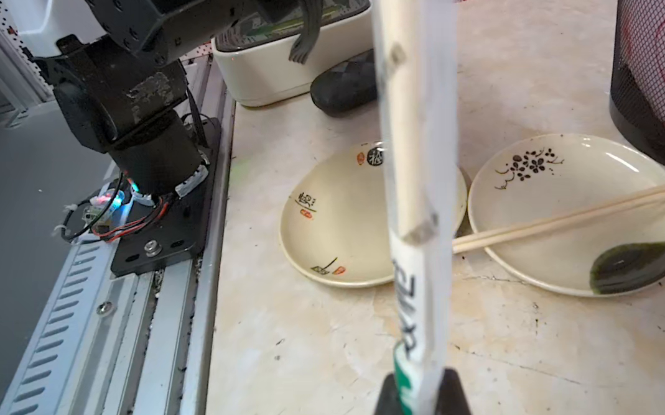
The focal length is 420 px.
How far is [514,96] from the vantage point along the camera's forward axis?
1.353ft

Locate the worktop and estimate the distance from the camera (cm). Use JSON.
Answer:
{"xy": [655, 384], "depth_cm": 20.3}

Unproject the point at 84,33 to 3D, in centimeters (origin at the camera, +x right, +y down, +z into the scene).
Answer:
(-16.7, -11.5, 32.3)

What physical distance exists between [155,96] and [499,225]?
0.945 ft

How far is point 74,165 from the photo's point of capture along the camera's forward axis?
0.534m

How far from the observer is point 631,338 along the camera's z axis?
221 millimetres

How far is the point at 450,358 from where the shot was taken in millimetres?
250

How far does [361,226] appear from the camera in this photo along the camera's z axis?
34.5cm

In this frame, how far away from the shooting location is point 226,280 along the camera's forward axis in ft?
1.156

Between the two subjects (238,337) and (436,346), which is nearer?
(436,346)

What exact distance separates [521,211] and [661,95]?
138mm

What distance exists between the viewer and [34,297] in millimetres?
396

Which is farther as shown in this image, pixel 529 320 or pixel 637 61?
pixel 637 61

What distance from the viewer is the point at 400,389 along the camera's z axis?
8.3 centimetres

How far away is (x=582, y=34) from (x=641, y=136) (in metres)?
0.224

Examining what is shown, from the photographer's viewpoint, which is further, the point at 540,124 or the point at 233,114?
the point at 233,114

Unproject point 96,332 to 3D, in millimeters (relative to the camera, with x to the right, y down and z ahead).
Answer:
(-162, 81, 348)

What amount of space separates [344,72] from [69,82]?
24.9 centimetres

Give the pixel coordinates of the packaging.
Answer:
(413, 293)
